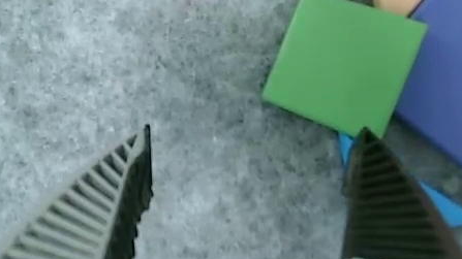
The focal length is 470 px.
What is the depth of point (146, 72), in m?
0.15
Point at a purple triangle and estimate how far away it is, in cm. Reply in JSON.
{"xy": [440, 97], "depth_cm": 13.4}
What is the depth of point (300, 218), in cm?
14.6
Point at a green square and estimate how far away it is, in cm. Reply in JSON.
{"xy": [346, 56], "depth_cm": 13.1}
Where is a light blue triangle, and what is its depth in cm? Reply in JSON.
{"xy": [457, 216], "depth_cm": 13.5}
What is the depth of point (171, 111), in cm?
14.7
